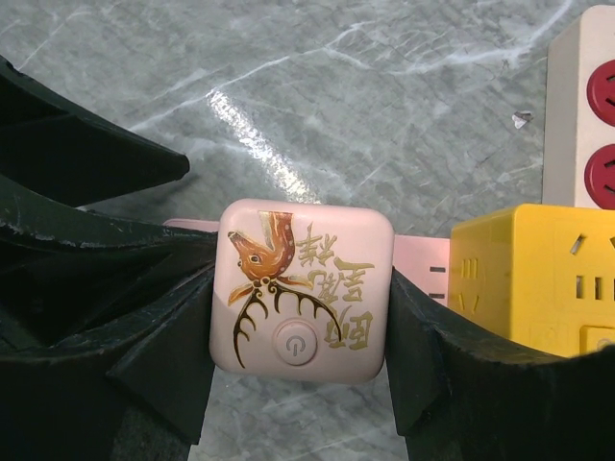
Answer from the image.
Input: Estimate the distance from the camera to the surface at 307,265. Measure in centimeters. Round it. Don't use digits.
Output: Twelve centimetres
Input: Checking: how far is the surface at 307,265 from the surface at 399,279? Measure in centimeters. Round it. Don't use digits.
Output: Three centimetres
Input: If I'm looking through this camera, how far away is the surface at 399,279? Measure in centimeters. Round it. Don't use digits.
Output: Thirteen centimetres
